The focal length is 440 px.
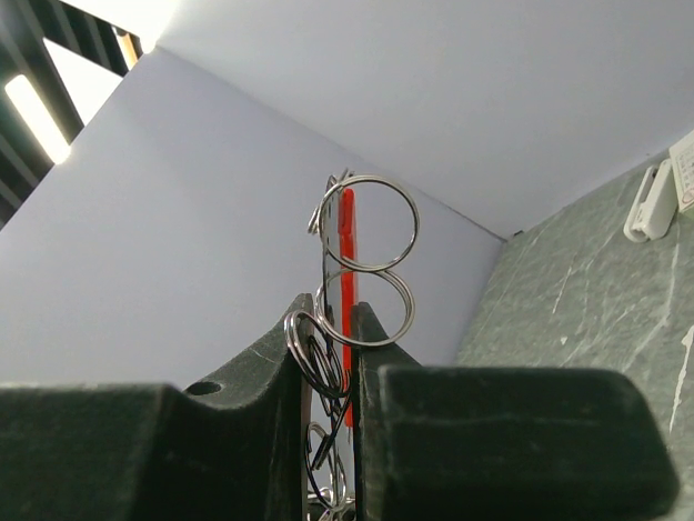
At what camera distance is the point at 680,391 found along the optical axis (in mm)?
360

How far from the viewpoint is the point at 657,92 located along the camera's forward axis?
53.0 centimetres

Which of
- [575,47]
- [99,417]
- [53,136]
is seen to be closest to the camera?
[99,417]

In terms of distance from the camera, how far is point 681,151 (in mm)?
466

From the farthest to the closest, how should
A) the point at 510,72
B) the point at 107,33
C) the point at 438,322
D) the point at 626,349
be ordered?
1. the point at 107,33
2. the point at 438,322
3. the point at 510,72
4. the point at 626,349

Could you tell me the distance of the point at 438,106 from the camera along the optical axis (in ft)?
2.384

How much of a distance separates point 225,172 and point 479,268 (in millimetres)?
574

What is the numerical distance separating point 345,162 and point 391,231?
0.181 meters

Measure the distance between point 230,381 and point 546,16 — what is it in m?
0.599

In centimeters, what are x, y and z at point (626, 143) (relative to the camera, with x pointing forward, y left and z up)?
(61.4, -40.3, 16.8)

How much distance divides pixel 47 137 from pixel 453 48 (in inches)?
78.58

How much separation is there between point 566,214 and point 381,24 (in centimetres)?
43.5

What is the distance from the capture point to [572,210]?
727 millimetres

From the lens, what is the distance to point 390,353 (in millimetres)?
96

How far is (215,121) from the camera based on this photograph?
91.6cm

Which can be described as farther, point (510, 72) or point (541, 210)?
point (541, 210)

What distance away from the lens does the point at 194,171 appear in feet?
2.890

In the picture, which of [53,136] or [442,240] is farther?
[53,136]

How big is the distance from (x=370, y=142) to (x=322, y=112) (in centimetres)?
11.5

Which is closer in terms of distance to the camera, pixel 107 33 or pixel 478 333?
pixel 478 333

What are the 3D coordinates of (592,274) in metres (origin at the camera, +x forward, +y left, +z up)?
(0.571, -0.326, -0.019)

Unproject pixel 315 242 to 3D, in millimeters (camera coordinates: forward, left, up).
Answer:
(893, 63, 36)

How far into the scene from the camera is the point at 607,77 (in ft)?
1.786
